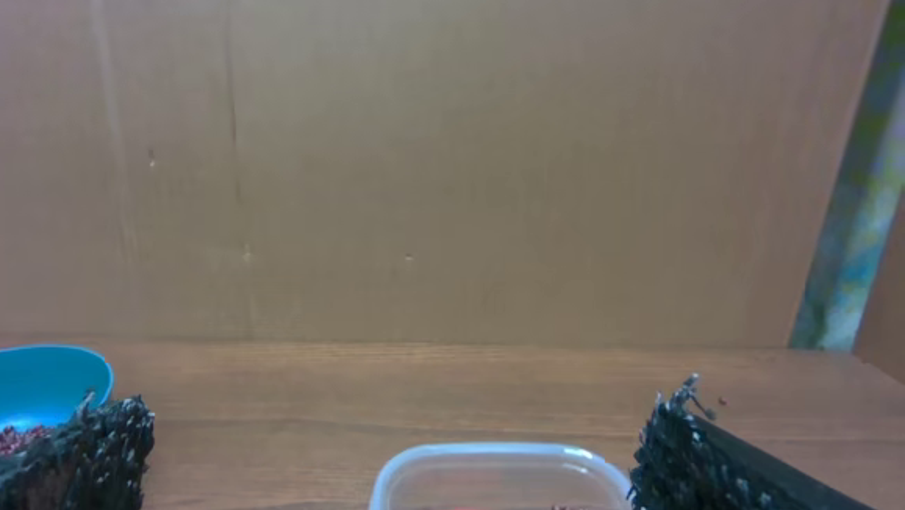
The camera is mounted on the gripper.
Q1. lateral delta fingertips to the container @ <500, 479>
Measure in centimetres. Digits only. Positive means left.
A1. -6.6

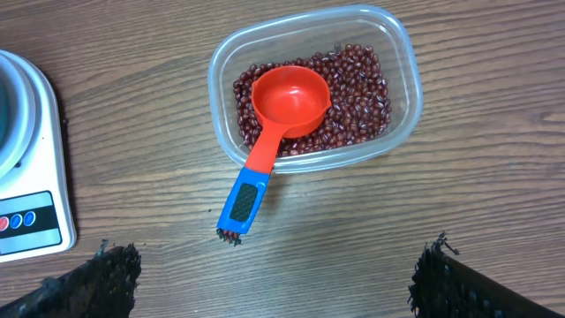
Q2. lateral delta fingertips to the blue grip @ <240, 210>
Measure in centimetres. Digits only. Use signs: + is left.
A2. +2.7

